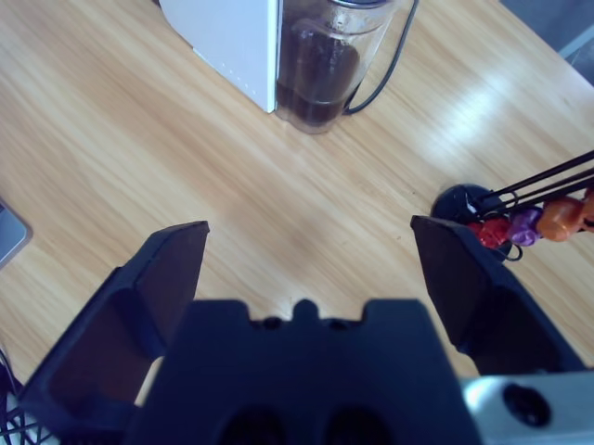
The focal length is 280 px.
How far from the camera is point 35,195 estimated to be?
0.285 metres

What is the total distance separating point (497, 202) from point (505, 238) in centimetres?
8.6

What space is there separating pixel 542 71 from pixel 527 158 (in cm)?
16.2

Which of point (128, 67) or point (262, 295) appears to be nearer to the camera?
point (262, 295)

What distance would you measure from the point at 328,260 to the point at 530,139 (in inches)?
13.65

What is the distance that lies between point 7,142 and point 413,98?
1.599ft

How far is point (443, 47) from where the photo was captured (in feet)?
1.294

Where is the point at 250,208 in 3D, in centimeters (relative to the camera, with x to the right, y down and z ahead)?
(-6.2, -3.2, 31.6)

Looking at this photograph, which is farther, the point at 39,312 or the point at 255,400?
the point at 39,312

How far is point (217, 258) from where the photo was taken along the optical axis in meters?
0.302

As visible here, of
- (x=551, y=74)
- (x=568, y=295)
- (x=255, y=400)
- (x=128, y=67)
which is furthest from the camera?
(x=551, y=74)

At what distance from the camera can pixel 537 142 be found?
391mm

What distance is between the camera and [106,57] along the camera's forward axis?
0.321 metres

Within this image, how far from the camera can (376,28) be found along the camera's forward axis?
203mm

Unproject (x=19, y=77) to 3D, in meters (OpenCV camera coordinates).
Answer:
(-0.332, -0.184, 0.302)

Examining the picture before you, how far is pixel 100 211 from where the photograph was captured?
292 mm

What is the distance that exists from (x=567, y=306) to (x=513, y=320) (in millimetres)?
410

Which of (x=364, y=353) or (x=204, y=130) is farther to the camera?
(x=204, y=130)

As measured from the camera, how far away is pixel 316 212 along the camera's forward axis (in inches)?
12.85

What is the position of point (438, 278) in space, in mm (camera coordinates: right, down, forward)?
(50, 16, 102)

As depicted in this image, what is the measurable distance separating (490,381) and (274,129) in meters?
0.336

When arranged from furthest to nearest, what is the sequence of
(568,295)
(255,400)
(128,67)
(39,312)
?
(568,295) → (128,67) → (39,312) → (255,400)

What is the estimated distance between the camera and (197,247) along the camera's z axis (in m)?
0.111
